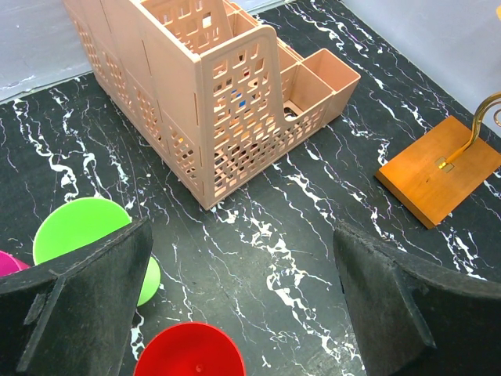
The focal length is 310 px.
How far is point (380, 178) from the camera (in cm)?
50.1
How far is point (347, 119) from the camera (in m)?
0.56
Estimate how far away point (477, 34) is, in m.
0.56
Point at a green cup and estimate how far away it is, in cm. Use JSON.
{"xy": [86, 219], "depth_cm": 28.9}
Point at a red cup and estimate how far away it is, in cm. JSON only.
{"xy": [189, 348], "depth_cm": 29.4}
